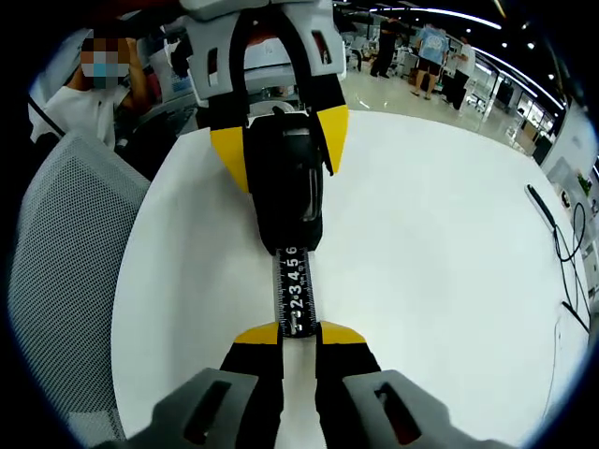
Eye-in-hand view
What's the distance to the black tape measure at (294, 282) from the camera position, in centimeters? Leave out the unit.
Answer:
13.0
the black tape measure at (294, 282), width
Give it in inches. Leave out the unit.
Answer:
0.9
